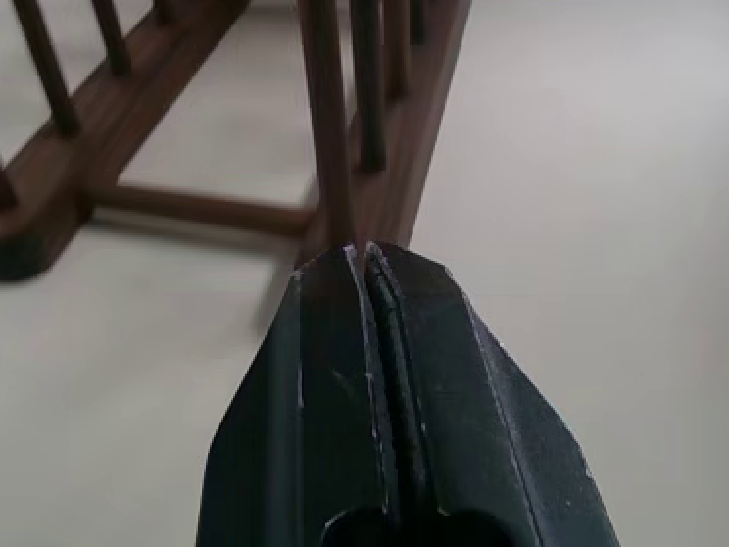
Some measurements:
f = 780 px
**Question:** Of the two, the point at <175, 302> and the point at <261, 165>, which one is farther back?
**Answer:** the point at <261, 165>

**Question:** Quick one: the point at <277, 185> nearer the lens than the point at <408, 330>? Return a boolean.
**Answer:** false

**Question:** What depth does the camera see the point at <434, 53> at?
**Answer:** ~27 cm

